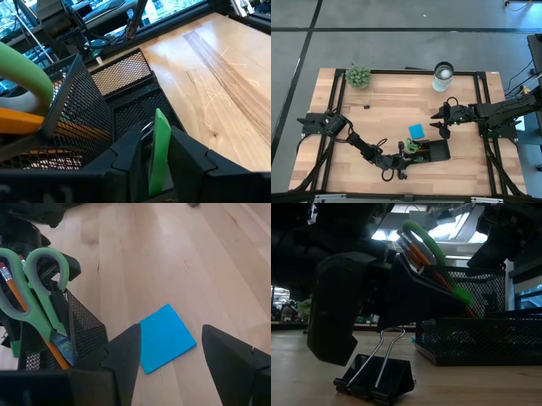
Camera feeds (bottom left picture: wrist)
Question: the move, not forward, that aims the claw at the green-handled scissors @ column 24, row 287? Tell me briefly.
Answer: That's 14.7 cm left and 0.7 cm up.

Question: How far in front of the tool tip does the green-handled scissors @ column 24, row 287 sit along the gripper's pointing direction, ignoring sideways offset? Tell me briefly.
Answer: 8.3 cm from the fingertips.

